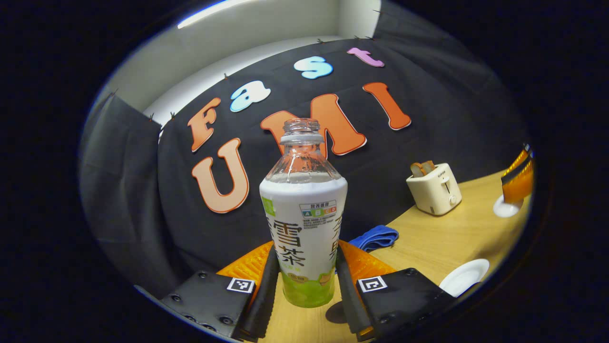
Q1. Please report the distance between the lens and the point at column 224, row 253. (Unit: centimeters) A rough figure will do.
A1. 46

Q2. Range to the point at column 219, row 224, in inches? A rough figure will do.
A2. 18

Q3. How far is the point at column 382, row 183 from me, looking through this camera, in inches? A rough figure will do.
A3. 18

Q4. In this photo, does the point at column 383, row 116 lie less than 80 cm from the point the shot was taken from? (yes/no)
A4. yes

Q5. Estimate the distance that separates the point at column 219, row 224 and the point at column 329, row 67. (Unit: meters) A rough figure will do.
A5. 0.84

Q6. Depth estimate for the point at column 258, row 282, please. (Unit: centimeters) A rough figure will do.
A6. 7

